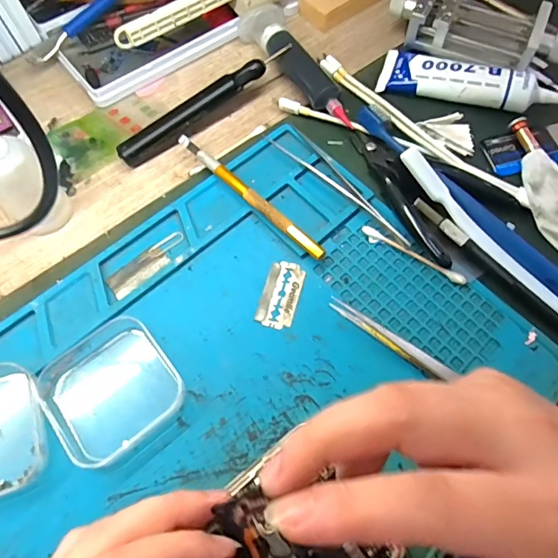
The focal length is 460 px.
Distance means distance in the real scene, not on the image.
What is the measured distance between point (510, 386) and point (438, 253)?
11.6 centimetres

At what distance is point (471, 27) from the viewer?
0.341m

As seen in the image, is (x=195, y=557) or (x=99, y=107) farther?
(x=99, y=107)

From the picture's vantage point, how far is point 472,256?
284 millimetres

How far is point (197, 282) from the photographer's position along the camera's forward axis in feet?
0.950

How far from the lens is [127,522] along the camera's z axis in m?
0.188

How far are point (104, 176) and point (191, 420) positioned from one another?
0.603 ft

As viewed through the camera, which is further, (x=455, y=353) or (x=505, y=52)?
(x=505, y=52)

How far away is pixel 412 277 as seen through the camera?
28.6cm

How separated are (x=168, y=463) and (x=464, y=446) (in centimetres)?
16.0

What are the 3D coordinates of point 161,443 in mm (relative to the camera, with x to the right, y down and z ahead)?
(-61, 85, 255)

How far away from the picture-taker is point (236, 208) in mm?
306

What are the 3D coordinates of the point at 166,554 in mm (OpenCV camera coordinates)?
(-40, 98, 178)

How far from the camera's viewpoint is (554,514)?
5.36 inches

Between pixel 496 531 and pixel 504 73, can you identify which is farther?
pixel 504 73

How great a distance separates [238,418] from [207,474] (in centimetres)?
3.0

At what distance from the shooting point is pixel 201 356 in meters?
0.271

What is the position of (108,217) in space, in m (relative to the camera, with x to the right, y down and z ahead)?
(-0.116, -0.043, 0.316)

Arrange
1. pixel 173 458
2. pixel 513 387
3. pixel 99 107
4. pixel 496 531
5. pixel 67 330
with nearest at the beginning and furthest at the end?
pixel 496 531
pixel 513 387
pixel 173 458
pixel 67 330
pixel 99 107

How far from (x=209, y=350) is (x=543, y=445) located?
17.6 centimetres

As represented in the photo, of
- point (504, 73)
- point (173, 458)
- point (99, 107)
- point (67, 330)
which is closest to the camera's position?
point (173, 458)

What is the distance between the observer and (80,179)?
329 mm

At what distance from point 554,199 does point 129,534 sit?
0.971ft
